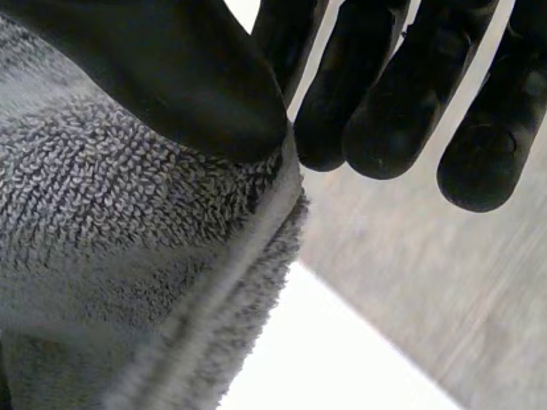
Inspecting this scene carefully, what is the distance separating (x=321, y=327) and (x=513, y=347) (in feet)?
0.778

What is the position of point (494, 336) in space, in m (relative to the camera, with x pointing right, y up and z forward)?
(0.274, -0.163, 0.622)

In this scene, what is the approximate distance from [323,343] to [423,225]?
8.40 inches

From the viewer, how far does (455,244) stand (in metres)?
0.670

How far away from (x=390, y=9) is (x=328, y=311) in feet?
2.046

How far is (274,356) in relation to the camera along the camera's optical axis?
0.571 metres

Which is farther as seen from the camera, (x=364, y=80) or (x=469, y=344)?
(x=469, y=344)

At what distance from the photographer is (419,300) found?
2.288 feet

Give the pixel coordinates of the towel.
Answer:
(56, 230)

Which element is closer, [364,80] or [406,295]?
[364,80]

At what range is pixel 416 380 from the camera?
0.660 metres

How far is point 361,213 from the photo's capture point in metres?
0.779

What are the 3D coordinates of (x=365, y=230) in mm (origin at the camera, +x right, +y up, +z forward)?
(137, -39, 770)

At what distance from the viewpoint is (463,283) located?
65.7 cm

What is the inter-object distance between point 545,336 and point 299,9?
1.883 feet

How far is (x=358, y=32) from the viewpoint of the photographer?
0.141m

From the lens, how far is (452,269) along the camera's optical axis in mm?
668
